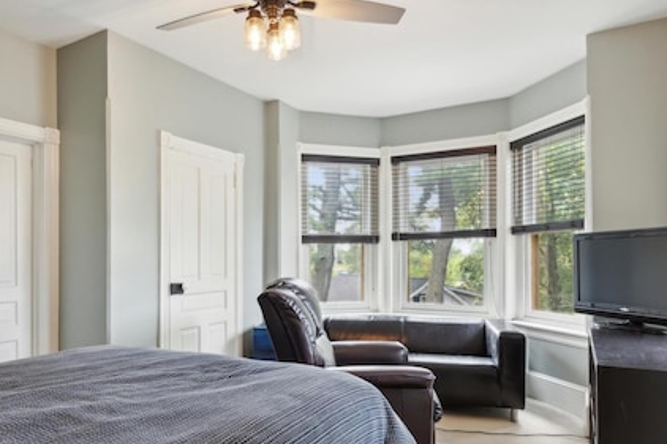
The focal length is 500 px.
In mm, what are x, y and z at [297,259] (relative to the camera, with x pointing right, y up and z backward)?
(-355, -371, -4831)

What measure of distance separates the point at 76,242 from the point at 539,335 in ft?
11.8

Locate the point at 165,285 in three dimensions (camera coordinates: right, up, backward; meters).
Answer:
(-1.22, -0.46, -3.51)

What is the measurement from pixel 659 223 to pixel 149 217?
10.7 ft

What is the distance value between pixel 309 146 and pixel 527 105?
197cm

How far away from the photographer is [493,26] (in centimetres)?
328

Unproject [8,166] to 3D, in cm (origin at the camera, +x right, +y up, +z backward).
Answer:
(-211, 36, -312)

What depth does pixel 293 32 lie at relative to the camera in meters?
2.30

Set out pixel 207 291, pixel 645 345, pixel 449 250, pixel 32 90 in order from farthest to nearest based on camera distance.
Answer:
pixel 449 250
pixel 207 291
pixel 32 90
pixel 645 345

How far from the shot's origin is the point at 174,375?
63.3 inches

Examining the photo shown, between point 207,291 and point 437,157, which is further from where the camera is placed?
point 437,157

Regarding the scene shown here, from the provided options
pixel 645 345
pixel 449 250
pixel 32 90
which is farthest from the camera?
pixel 449 250

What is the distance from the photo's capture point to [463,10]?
3054mm

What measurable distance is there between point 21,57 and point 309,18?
6.23 feet

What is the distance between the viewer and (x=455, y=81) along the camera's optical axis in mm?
4275

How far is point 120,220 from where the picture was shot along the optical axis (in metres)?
3.19

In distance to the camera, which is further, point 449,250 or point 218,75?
point 449,250

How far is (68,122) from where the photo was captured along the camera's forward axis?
3324 mm

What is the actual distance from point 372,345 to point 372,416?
174 centimetres

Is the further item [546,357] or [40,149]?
[546,357]

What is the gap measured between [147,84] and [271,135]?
1.45 metres

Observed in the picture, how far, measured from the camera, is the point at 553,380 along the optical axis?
3.98 metres

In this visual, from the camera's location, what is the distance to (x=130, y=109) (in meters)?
3.32
